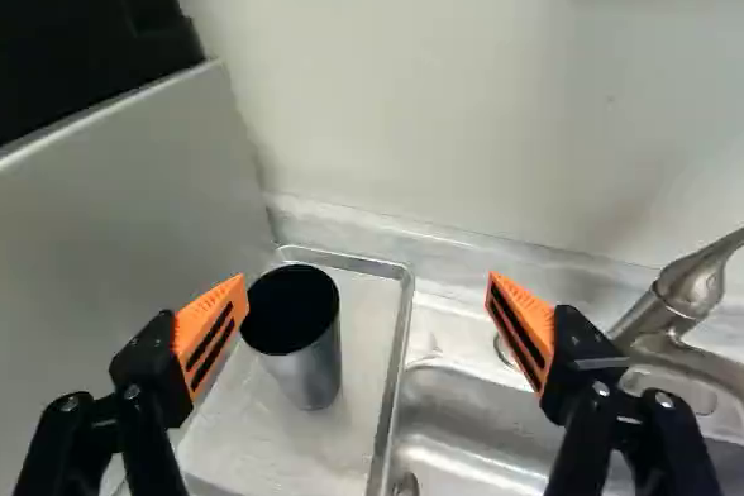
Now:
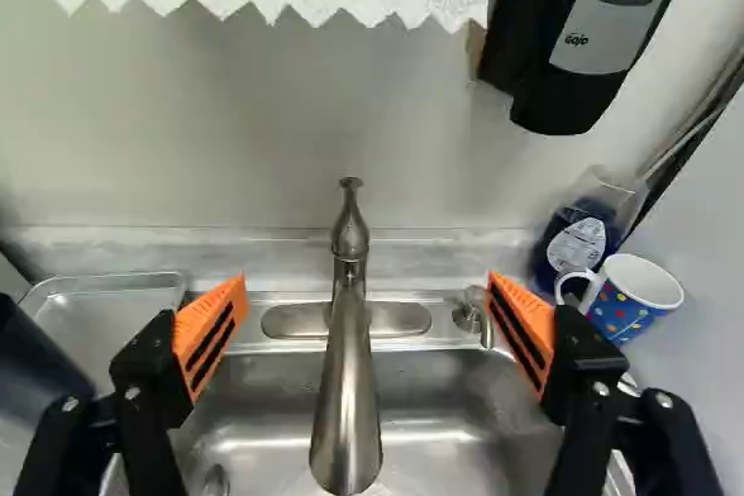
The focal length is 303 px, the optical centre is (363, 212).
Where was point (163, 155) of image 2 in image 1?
[444, 146]
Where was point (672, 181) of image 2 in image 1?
out of view
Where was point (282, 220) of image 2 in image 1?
[534, 236]
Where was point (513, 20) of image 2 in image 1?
out of view
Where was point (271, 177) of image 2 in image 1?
[553, 188]
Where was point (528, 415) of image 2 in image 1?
out of view
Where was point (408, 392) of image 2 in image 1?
hidden
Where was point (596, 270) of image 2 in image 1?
out of view
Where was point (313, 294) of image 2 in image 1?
hidden
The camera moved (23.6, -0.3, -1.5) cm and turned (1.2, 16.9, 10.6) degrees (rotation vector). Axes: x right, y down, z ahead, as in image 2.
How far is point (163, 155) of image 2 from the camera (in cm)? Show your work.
In image 1: (444, 146)
Lens distortion: small
With the camera's turn undone = (444, 146) rotated by (-1.2, -16.9, -10.6) degrees = (341, 149)
Parallax in x = 341 - 163 = 178 px
Pixels from centre = 341 - 363 = -22 px
Depth = (focal length * move right - pixels from centre * move ahead) / parallax = (303 * 23.6 - (-22) * (-1.5)) / 178 = (7150.8 - 33) / 178 = 7117.8 / 178 = 40.0 cm
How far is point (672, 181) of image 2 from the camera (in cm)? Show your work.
In image 1: out of view, so can't triangulate
Depth by eye ~ 48.6 cm
